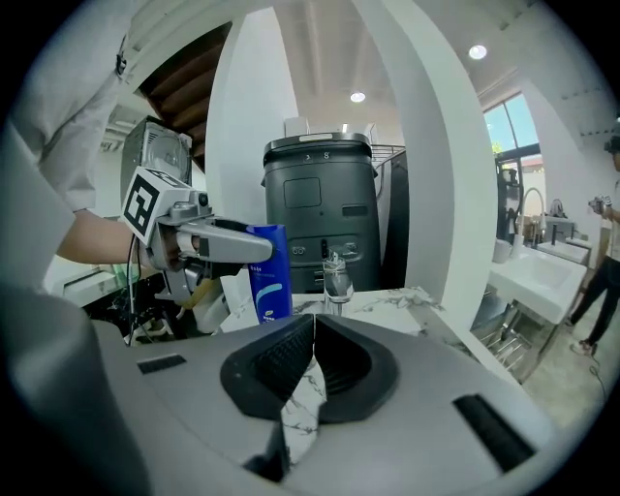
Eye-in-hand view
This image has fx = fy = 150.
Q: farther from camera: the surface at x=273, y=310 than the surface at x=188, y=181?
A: no
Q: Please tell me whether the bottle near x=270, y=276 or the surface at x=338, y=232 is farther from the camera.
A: surface at x=338, y=232
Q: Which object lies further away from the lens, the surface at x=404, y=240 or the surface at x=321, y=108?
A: surface at x=321, y=108
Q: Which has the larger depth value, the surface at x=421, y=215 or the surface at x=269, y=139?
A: surface at x=269, y=139
